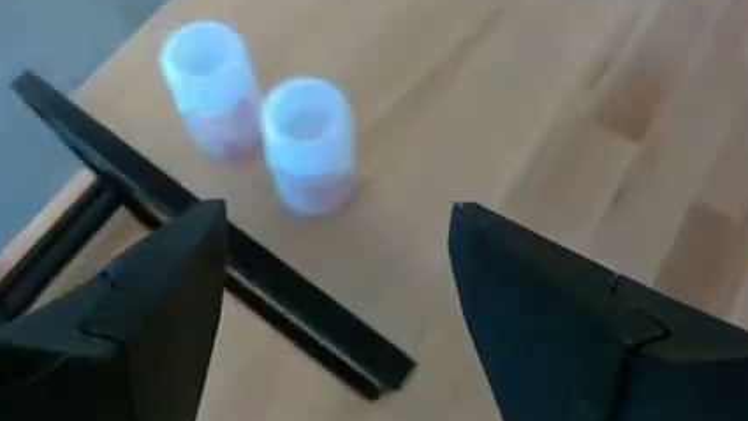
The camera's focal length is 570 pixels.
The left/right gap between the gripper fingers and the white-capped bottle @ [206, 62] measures 0.045 m to the left.
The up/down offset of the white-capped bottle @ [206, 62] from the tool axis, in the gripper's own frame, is 0.005 m up.
